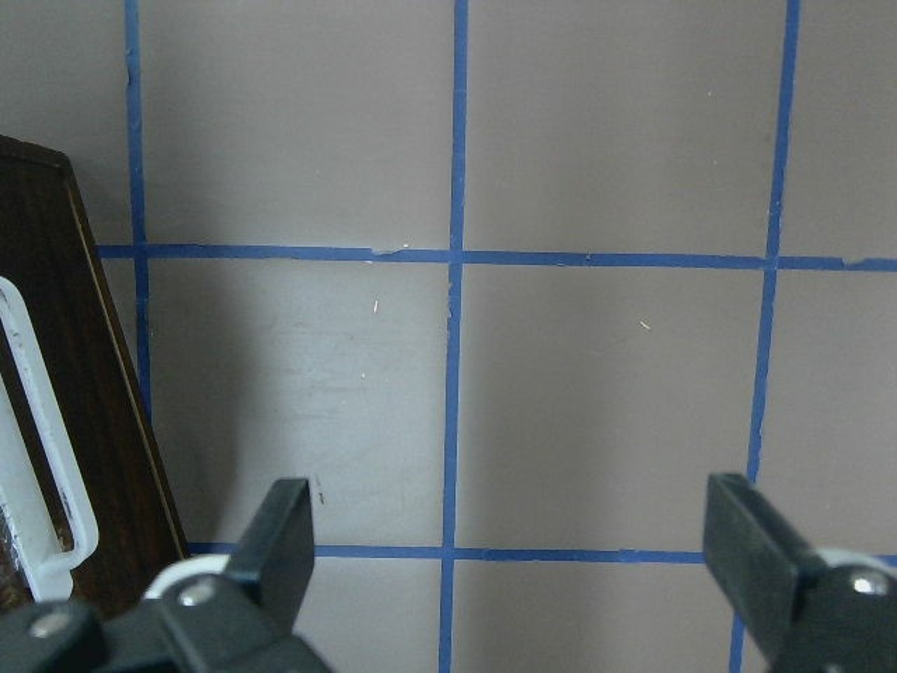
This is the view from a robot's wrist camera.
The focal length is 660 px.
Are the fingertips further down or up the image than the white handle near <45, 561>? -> up
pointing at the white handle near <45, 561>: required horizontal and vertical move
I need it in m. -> left by 0.24 metres; down by 0.12 metres
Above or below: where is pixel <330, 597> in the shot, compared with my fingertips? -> below
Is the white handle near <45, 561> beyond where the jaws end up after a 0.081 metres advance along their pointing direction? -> yes
